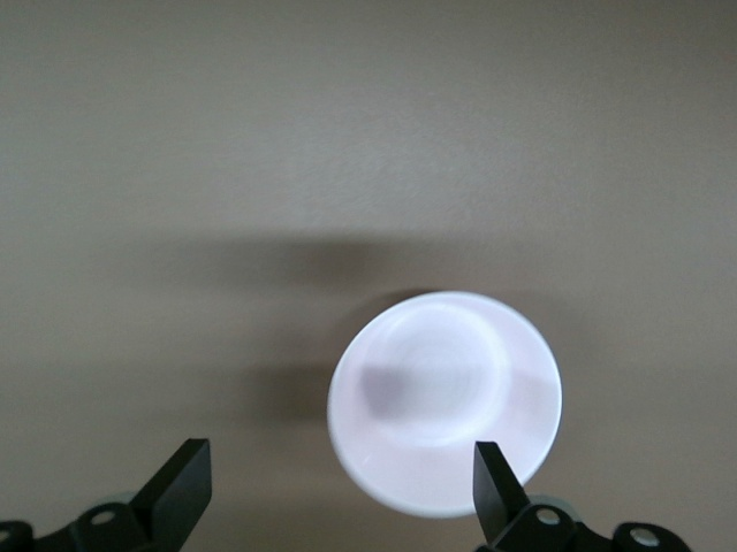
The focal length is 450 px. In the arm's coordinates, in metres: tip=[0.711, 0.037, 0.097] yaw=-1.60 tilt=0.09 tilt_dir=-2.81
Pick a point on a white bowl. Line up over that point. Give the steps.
White bowl: at (449, 370)
Where the gripper would land: (349, 361)
Offset right in the image ~ 0.060 m
Offset up in the image ~ -0.012 m
Image right, in the arm's axes = (cos(yaw), sin(yaw)) = (cos(-1.60), sin(-1.60)) = (-0.029, -1.000)
Image up, in the arm's axes = (-sin(yaw), cos(yaw)) = (1.000, -0.029)
Move = offset right * image right + offset up * image up = 0.060 * (-0.029, -1.000) + (-0.012) * (1.000, -0.029) = (-0.014, -0.060) m
Goal = tip + move = (0.711, 0.037) + (-0.014, -0.060) = (0.697, -0.023) m
Length of the move = sqrt((-0.014)**2 + (-0.060)**2) = 0.062 m
Lined up to begin with (within 0.02 m)? 0.062 >= 0.02, so no
